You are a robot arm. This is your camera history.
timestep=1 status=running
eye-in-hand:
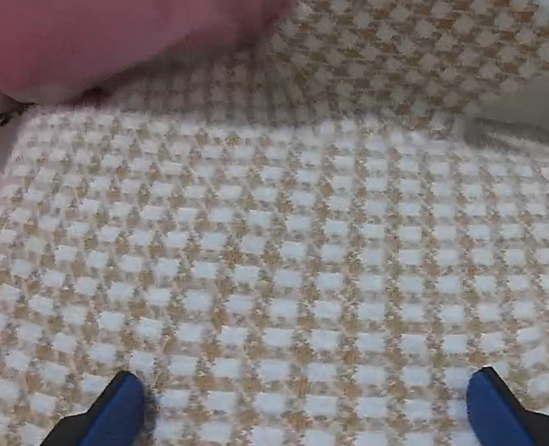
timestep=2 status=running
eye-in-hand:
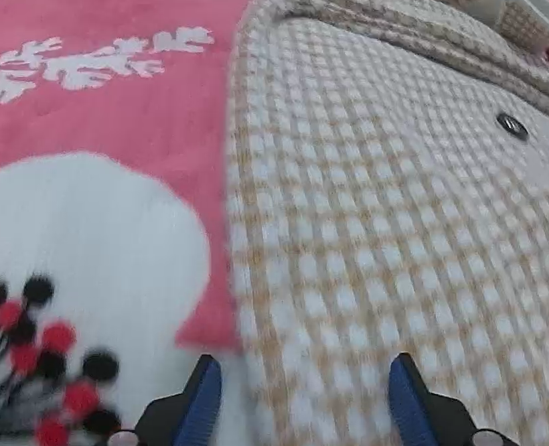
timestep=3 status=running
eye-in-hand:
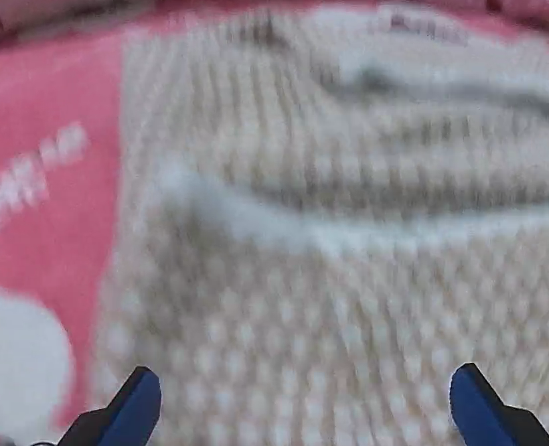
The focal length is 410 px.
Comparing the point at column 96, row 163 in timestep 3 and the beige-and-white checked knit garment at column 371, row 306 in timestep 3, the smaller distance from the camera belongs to the beige-and-white checked knit garment at column 371, row 306 in timestep 3.
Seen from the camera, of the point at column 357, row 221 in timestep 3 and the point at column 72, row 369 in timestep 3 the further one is the point at column 357, row 221 in timestep 3.
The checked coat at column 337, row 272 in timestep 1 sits 13.7cm from the camera.
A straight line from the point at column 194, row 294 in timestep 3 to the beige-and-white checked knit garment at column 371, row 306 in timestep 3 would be 6.8cm long.
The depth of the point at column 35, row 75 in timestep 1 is 20.0cm.
